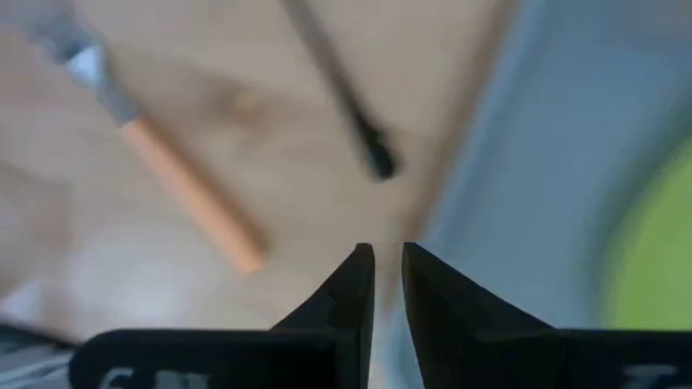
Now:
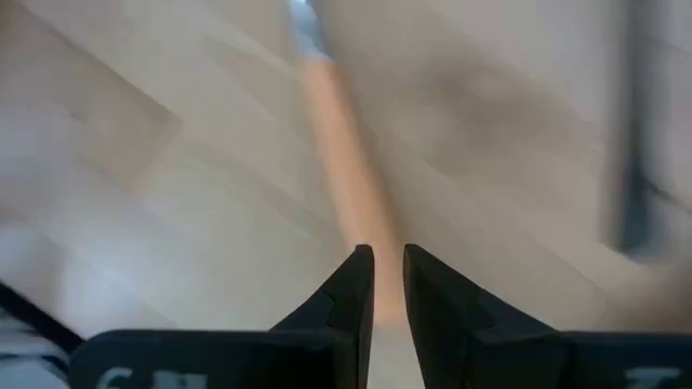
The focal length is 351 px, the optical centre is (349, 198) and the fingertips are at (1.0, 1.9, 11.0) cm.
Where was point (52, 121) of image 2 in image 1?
out of view
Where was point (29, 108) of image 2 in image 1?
out of view
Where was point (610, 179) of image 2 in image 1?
[349, 134]
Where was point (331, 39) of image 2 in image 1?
[134, 95]
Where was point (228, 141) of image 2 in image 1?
[104, 185]
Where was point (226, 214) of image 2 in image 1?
[127, 233]
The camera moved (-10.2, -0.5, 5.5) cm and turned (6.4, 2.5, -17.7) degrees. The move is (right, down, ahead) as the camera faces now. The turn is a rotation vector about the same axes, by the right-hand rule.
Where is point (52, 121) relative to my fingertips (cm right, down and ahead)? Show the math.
Match in image 1: out of view, so can't triangulate
Depth by eye ≈ 16.8 cm
Right of the camera ≈ -14.4 cm
Down from the camera ≈ -3.7 cm
From the fingertips = (right, down, depth) − fingertips = (-14.4, -3.7, 16.8) − (1.0, 1.9, 11.0) = (-15.4, -5.6, 5.8) cm
Between the fingers? no
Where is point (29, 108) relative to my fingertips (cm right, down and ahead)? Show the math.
Match in image 1: out of view, so can't triangulate
Depth by eye ≈ 16.8 cm
Right of the camera ≈ -15.5 cm
Down from the camera ≈ -4.3 cm
From the fingertips = (right, down, depth) − fingertips = (-15.5, -4.3, 16.8) − (1.0, 1.9, 11.0) = (-16.5, -6.2, 5.8) cm
Between the fingers? no
